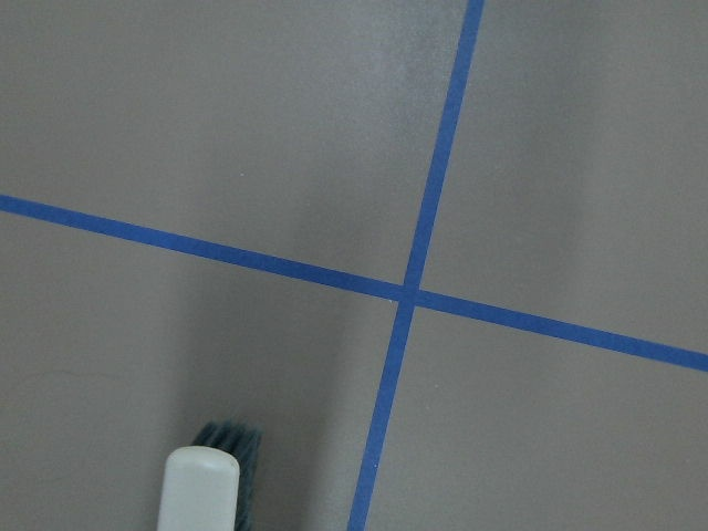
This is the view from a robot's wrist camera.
For this image, determine the depth of the surface at x=558, y=391.
1: 57.7cm 2: 29.9cm
2
distance camera the surface at x=123, y=25
1: 107.0cm 2: 58.7cm 3: 32.2cm 4: 17.7cm
3
Less than 42cm between the lens and the surface at x=560, y=480?
1: No 2: Yes
2
At what distance from the camera does the surface at x=28, y=326 appear?
1: 31.6cm 2: 59.4cm
1
